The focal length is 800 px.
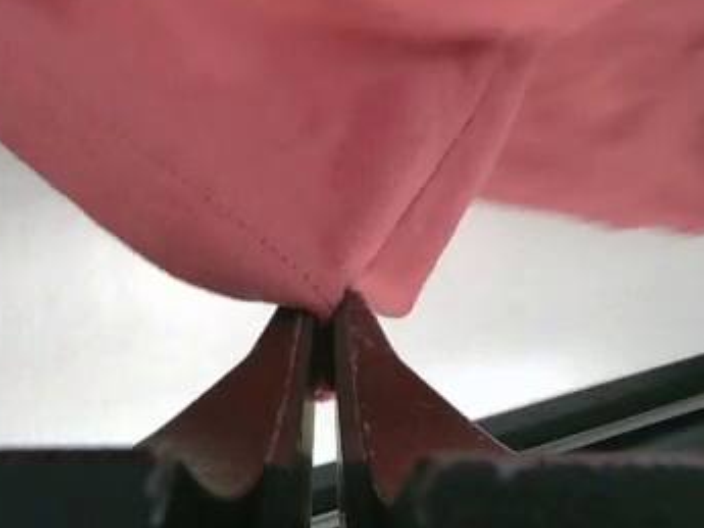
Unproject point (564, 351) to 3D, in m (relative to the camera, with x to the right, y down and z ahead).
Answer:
(0.087, 0.036, 0.333)

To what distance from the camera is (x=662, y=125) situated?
308 millimetres

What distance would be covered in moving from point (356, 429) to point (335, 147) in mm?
144

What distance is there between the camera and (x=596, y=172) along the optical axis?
30.3 centimetres

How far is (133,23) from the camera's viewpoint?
20.1 centimetres

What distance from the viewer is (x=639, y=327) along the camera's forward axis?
1.143 ft

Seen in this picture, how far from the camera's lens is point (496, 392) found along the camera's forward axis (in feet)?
1.059

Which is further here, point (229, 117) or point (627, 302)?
point (627, 302)

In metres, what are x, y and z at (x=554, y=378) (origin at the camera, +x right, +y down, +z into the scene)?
(0.083, 0.047, 0.335)

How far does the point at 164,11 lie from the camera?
0.668ft

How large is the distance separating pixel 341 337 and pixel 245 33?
124 millimetres

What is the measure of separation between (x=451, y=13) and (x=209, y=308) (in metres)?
0.118

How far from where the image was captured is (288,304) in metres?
0.133

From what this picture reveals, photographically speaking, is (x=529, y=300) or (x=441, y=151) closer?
(x=441, y=151)

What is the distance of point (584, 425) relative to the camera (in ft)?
1.166

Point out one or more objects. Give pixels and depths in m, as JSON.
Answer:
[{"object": "salmon t-shirt", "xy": [288, 123], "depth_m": 0.217}]

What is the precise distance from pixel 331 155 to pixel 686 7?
6.22 inches

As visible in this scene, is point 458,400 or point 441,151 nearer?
point 441,151
